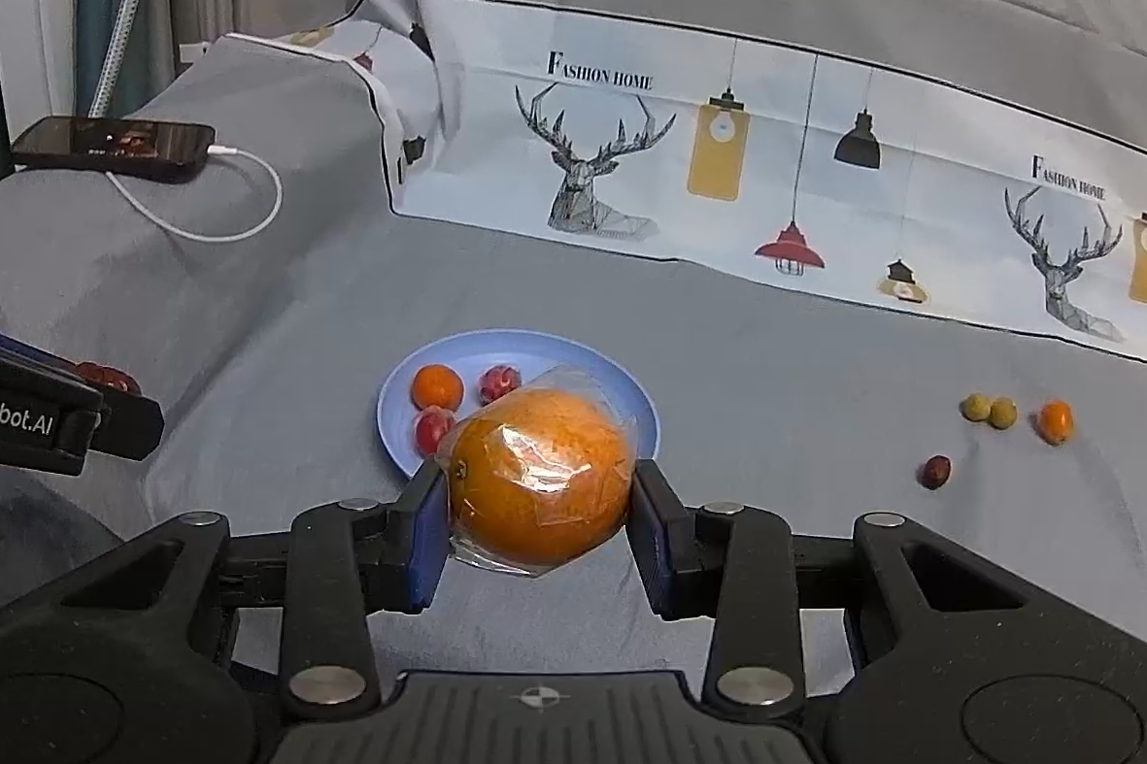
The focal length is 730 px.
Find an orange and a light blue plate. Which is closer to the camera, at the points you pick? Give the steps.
Orange: at (541, 466), depth ~ 12.6 cm
Light blue plate: at (465, 351), depth ~ 58.0 cm
Comparison: 12.6 < 58.0
Closer: orange
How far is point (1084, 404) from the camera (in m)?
0.60
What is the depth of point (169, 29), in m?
0.98
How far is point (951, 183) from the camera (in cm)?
78.2
